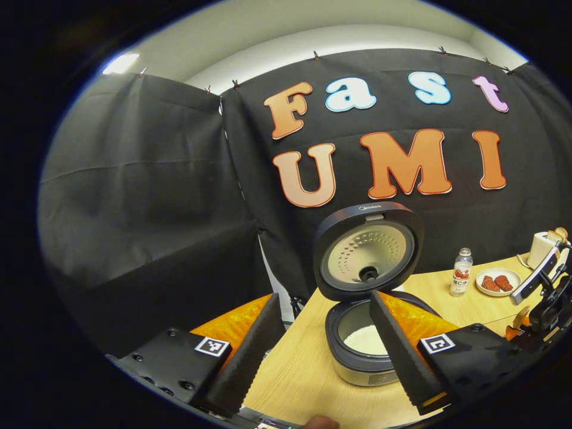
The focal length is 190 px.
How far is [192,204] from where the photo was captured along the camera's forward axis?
0.813m

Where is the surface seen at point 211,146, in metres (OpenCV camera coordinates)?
(-0.437, -0.426, 0.963)

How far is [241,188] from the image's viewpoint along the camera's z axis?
1112mm

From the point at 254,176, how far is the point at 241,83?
0.763 metres

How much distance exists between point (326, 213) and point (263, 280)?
2.026ft

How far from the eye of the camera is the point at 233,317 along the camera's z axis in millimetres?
104

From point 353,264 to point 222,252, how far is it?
696 mm

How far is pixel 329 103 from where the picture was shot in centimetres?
73.7

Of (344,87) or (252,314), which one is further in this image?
(344,87)

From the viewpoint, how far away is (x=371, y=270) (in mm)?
370

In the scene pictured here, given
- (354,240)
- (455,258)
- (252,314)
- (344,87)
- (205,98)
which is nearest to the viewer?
(252,314)

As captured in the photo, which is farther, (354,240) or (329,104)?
(329,104)

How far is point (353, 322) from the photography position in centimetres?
37.5

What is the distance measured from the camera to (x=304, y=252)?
1.032m

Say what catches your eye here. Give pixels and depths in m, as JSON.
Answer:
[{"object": "open cooker", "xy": [364, 348], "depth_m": 0.313}]

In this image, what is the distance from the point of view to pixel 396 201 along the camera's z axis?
693 millimetres

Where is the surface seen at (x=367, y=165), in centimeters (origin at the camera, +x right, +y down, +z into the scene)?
(33.7, -23.9, 72.3)

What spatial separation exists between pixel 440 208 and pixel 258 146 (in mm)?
981
